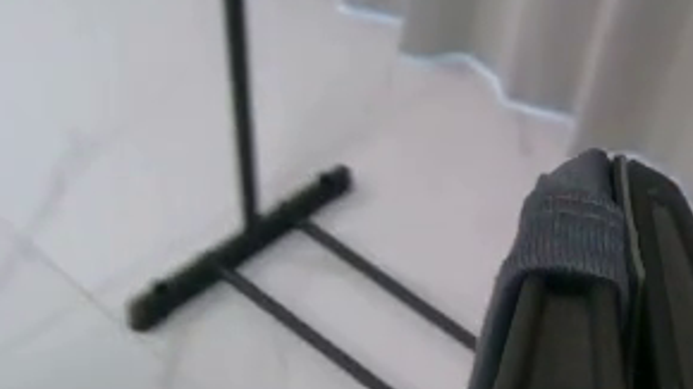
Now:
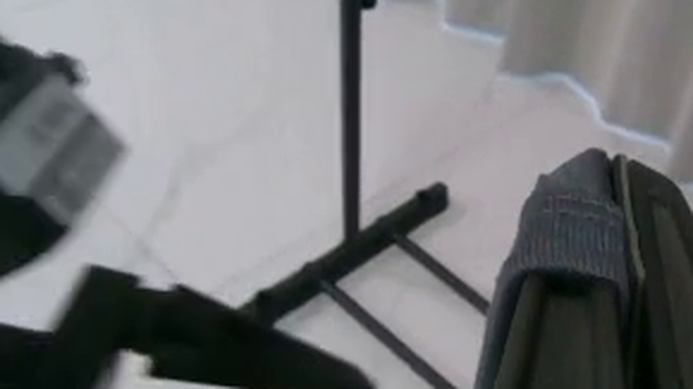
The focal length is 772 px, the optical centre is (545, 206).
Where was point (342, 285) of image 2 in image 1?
[243, 271]
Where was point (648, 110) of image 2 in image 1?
[550, 87]
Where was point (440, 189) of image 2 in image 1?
[343, 172]
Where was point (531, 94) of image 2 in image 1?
[433, 74]
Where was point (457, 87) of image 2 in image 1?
[357, 69]
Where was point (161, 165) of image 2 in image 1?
[43, 159]
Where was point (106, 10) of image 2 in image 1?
out of view
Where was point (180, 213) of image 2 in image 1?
[66, 207]
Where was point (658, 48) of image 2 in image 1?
[556, 24]
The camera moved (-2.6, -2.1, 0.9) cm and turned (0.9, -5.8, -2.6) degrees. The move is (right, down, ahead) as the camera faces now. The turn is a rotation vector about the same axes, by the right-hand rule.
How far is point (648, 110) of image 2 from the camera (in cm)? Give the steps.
In image 1: (550, 87)
Lens distortion: small
With the camera's turn undone = (550, 87) rotated by (-0.9, 5.8, 2.6) degrees = (634, 101)
Shift in x = 634 - 648 = -14 px
Pixels from centre = 634 - 545 = 89 px
Depth = (focal length · move right - pixels from centre · move ahead) / shift = (772 · (-2.6) - 89 · 0.9) / (-14) = (-2007.2 - 80.1) / (-14) = -2087.3 / (-14) = 149.1 cm
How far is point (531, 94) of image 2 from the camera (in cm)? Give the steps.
In image 1: (433, 74)
Lens distortion: small
With the camera's turn undone = (433, 74) rotated by (-0.9, 5.8, 2.6) degrees = (518, 84)
Shift in x = 518 - 531 = -13 px
Pixels from centre = 518 - 545 = -27 px
Depth = (focal length · move right - pixels from centre · move ahead) / shift = (772 · (-2.6) - (-27) · 0.9) / (-13) = (-2007.2 - (-24.3)) / (-13) = -1982.9 / (-13) = 152.5 cm
